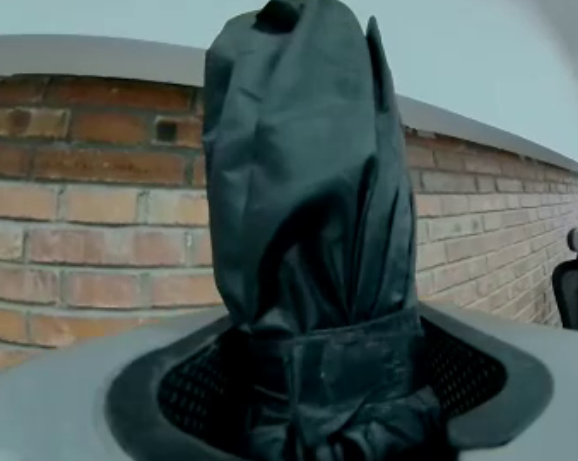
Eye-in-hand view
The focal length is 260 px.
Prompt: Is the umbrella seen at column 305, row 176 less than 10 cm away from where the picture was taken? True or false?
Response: True

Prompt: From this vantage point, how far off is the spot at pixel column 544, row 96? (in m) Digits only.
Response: 0.651

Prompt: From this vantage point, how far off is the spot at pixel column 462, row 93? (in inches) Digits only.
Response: 16.3

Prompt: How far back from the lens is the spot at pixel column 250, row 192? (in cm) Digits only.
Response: 7.8

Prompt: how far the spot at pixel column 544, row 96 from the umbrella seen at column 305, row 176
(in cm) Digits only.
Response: 128.5

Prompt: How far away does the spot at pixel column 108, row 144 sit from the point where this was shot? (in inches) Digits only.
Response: 13.2

